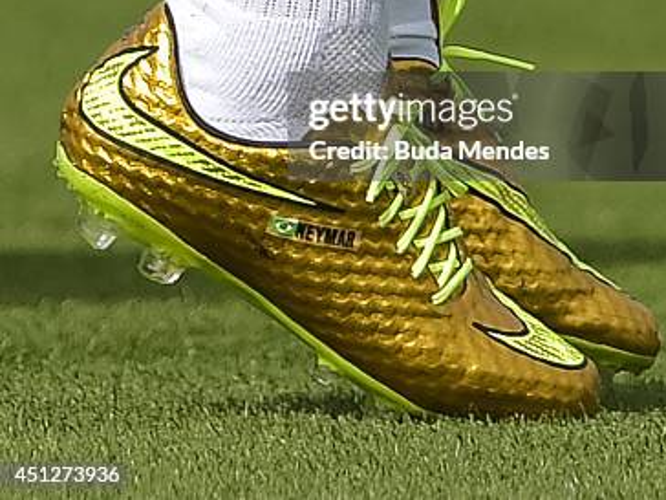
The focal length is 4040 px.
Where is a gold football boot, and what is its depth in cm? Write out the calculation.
Position in the image: (310, 244)
Endpoints: (68, 101), (591, 409)
Span in the image = √((591 - 68)² + (409 - 101)²) = 607 px
Real span ≈ 27.7 cm
Distance from the camera = focal length × real span / span in the image = 4040 × 27.7 / 607 = 184.4 cm
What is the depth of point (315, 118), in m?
1.816
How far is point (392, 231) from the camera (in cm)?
184.4
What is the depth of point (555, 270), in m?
1.954
